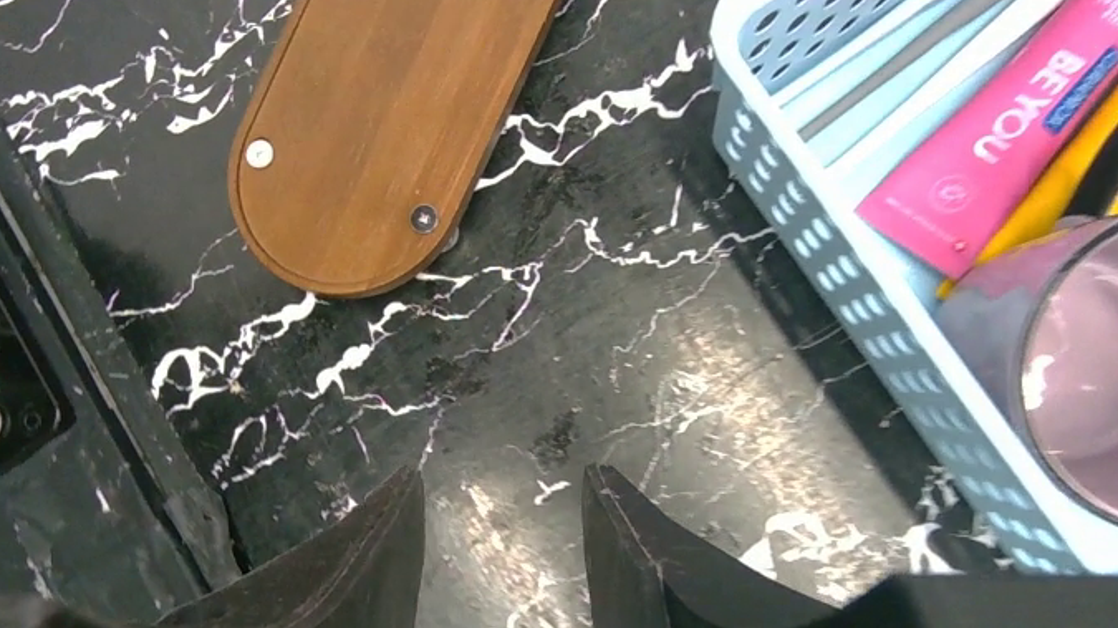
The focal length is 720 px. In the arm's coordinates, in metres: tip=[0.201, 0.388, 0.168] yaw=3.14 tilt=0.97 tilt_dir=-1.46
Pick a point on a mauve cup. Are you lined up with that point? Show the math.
Mauve cup: pixel (1075, 320)
Going straight down, the gripper lands at: (564, 464)
Error right in the image ≈ 0.191 m
Error up in the image ≈ 0.050 m
Image right, in the arm's axes = (cos(yaw), sin(yaw)) = (cos(3.14), sin(3.14)) = (-1.000, 0.002)
Image up, in the arm's axes = (-sin(yaw), cos(yaw)) = (-0.002, -1.000)
Move = error right · image right + error up · image up = 0.191 · (-1.000, 0.002) + 0.050 · (-0.002, -1.000) = (-0.191, -0.050) m
Target = tip + move = (0.201, 0.388) + (-0.191, -0.050) = (0.010, 0.338) m
Length of the move = √((-0.191)² + (-0.050)²) = 0.197 m
Lined up (within 0.02 m)? 0.197 ≥ 0.02, so no
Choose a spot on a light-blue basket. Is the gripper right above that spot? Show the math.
Light-blue basket: pixel (943, 411)
Going straight down, the gripper lands at: (564, 464)
Error right in the image ≈ 0.128 m
Error up in the image ≈ 0.016 m
Image right, in the arm's axes = (cos(yaw), sin(yaw)) = (cos(3.14), sin(3.14)) = (-1.000, 0.002)
Image up, in the arm's axes = (-sin(yaw), cos(yaw)) = (-0.002, -1.000)
Move = error right · image right + error up · image up = 0.128 · (-1.000, 0.002) + 0.016 · (-0.002, -1.000) = (-0.128, -0.016) m
Target = tip + move = (0.201, 0.388) + (-0.128, -0.016) = (0.073, 0.372) m
Length of the move = √((-0.128)² + (-0.016)²) = 0.129 m
Lined up (within 0.02 m)? 0.129 ≥ 0.02, so no
